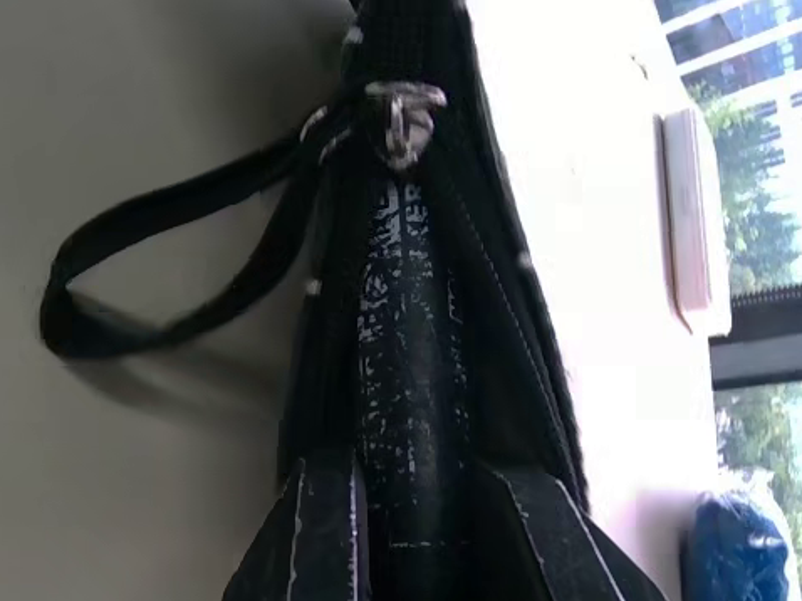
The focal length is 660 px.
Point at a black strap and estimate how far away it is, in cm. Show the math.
Location: (74, 333)
Endpoints: (41, 325), (315, 197)
Size in the image = √((315 − 41)² + (325 − 197)²) = 302 px
Physical size ≈ 4.9 cm
Distance from the camera = focal length × physical size ÷ size in the image = 660 × 4.9 ÷ 302 = 10.7 cm
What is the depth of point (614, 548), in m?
0.070
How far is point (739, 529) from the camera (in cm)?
34.1
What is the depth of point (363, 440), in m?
0.095
